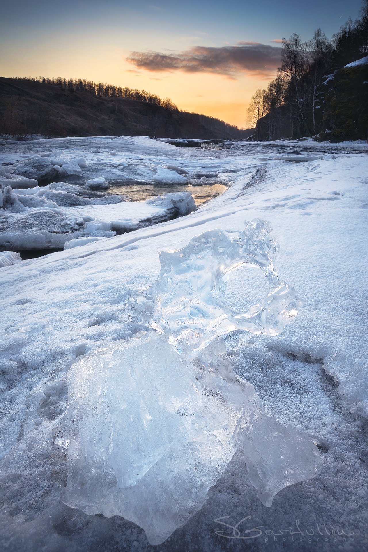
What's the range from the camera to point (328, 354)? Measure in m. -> Around 0.567 m
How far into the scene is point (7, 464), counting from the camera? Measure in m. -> Around 0.468 m
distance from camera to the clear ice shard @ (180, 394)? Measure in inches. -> Around 19.0 in
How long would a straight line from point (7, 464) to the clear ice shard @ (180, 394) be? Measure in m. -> Around 0.249 m
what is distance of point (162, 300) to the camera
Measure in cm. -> Around 53.1 cm
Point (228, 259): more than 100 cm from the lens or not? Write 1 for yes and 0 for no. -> 0
